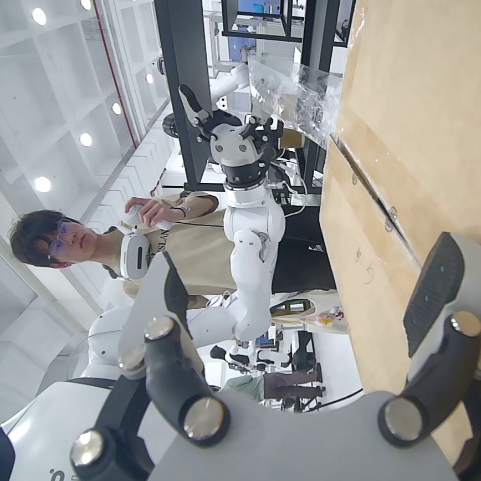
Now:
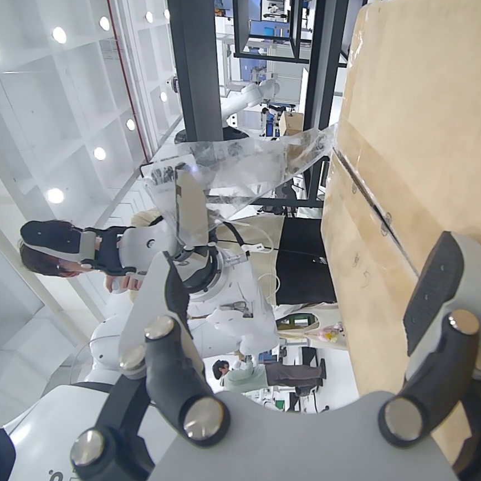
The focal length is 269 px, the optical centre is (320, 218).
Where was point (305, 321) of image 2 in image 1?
[300, 305]
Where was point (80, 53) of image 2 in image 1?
[61, 35]
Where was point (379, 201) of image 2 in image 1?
[383, 194]
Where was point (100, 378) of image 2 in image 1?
[98, 373]
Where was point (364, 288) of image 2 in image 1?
[370, 286]
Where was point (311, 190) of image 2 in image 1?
[306, 176]
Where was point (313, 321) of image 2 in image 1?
[309, 306]
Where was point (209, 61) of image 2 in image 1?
[197, 41]
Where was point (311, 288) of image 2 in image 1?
[308, 277]
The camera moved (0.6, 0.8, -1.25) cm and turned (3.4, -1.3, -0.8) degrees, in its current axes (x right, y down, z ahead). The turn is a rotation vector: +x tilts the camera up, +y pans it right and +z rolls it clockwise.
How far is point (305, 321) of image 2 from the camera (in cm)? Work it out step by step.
In image 1: (300, 305)
Lens distortion: small
Corrected for the turn = (300, 305) rotated by (-3.4, 1.3, 0.8) degrees = (304, 323)
Disparity in y = 323 − 321 = 2 px, too small to triangulate
Depth by eye ≈ 126.5 cm
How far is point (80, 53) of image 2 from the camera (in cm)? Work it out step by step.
In image 1: (61, 35)
Lens distortion: too large to triangulate
Depth by eye ≈ 335.9 cm
